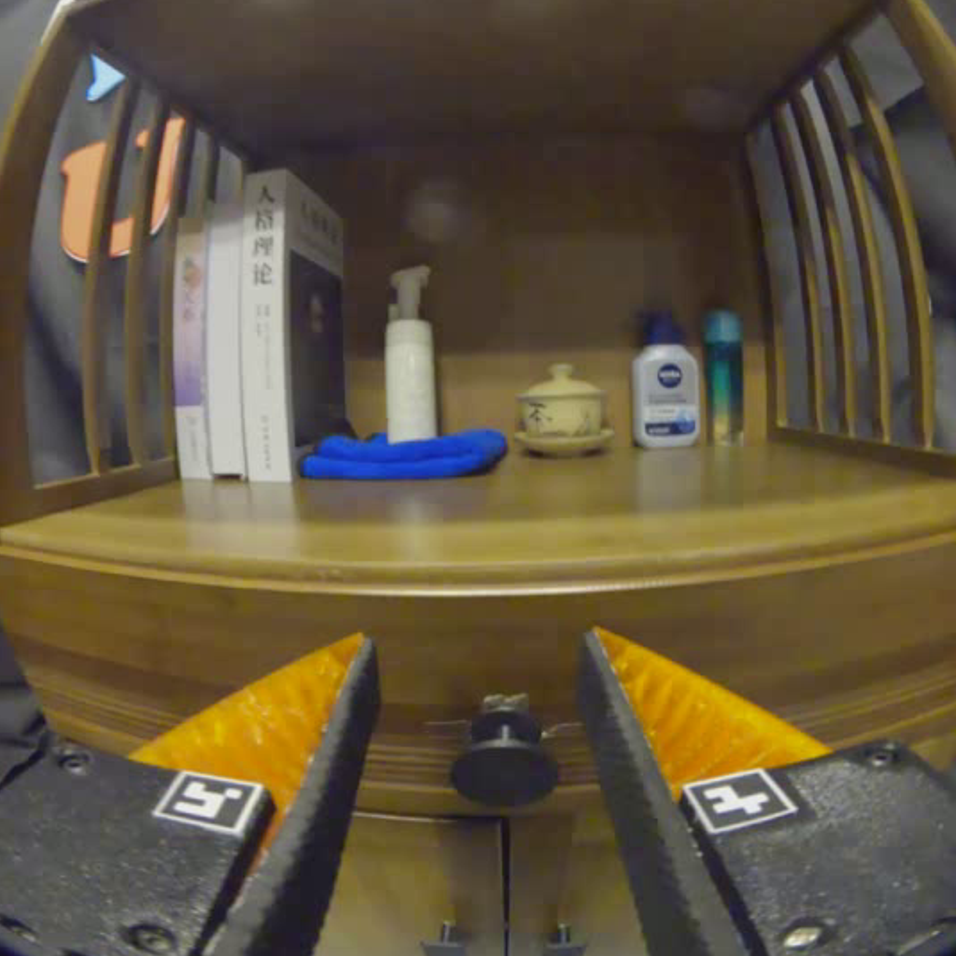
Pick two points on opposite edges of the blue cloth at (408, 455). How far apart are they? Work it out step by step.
Real span ~ 15.6 cm
Endpoints: (304, 461), (505, 451)
Span in pixels = sqrt((505 - 304)**2 + (461 - 451)**2) = 201 px
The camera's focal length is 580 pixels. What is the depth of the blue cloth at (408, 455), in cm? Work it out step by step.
Distance from the camera = focal length * real span / span in pixels = 580 * 15.6 / 201 = 45.0 cm
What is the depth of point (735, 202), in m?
0.569
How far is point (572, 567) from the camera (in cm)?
19.9
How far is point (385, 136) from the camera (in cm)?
55.0
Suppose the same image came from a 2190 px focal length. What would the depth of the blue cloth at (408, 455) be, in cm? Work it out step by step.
Distance from the camera = focal length * real span / span in pixels = 2190 * 15.6 / 201 = 170.0 cm
